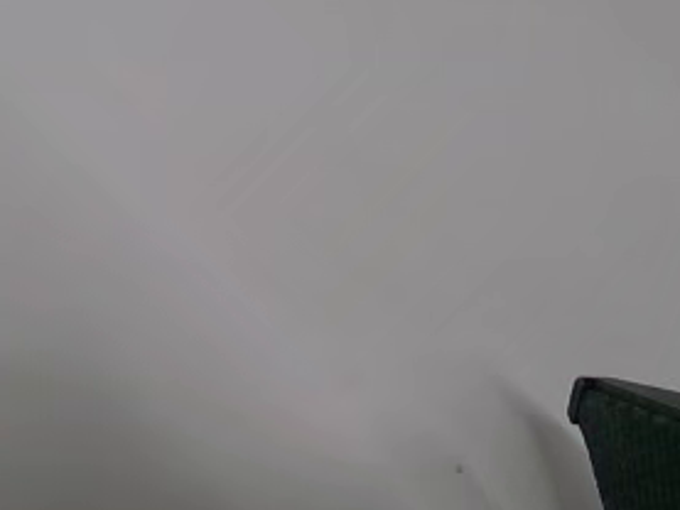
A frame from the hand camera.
What distance separates the spot at (340, 413) from the spot at (45, 342)?
A) 17 mm
B) 80 mm
C) 37 mm
C) 37 mm
Find the depth of the spot at (45, 342).
A) 472 mm
B) 57 mm
C) 234 mm
D) 116 mm
D) 116 mm
Has the spot at (256, 376) got more than 60 mm of space between it and the camera?
A) Yes
B) No
A) Yes
Based on this photo, what's the distance between the spot at (438, 447) and the spot at (475, 430)? A rough figure will do.
6 mm
The spot at (354, 491) from the spot at (256, 376), distance? A rough figure will do.
19 mm
Could you check if the spot at (258, 342) is closer to the camera than 200 mm?
A) Yes
B) No
A) Yes
From the camera, how far is the spot at (354, 491)?
A) 241 mm
B) 163 mm
C) 75 mm
D) 111 mm
D) 111 mm
Can you tell how far the spot at (340, 413) is from the camera?
A) 236 mm
B) 119 mm
C) 60 mm
D) 468 mm
B) 119 mm
